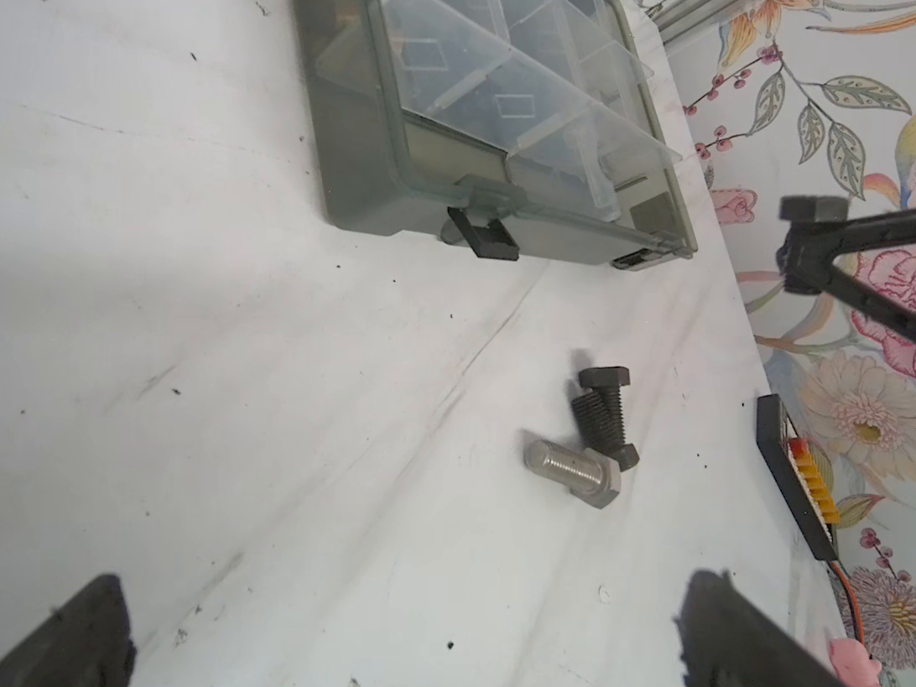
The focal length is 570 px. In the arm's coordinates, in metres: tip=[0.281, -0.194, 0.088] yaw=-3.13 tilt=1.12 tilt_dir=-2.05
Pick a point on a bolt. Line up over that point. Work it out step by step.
Bolt: pixel (586, 473)
Going straight down, the gripper lands at: (185, 602)
Gap right in the image ~ 0.183 m
Gap up in the image ~ 0.046 m
Image right, in the arm's axes = (cos(yaw), sin(yaw)) = (cos(-3.13), sin(-3.13)) = (-1.000, -0.012)
Image up, in the arm's axes = (-sin(yaw), cos(yaw)) = (0.012, -1.000)
Move = gap right * image right + gap up * image up = 0.183 * (-1.000, -0.012) + 0.046 * (0.012, -1.000) = (-0.182, -0.048) m
New position = tip + move = (0.281, -0.194) + (-0.182, -0.048) = (0.099, -0.242) m
Distance to move = sqrt((-0.182)**2 + (-0.048)**2) = 0.188 m
Lined up before moving (within 0.02 m)? 0.188 >= 0.02, so no
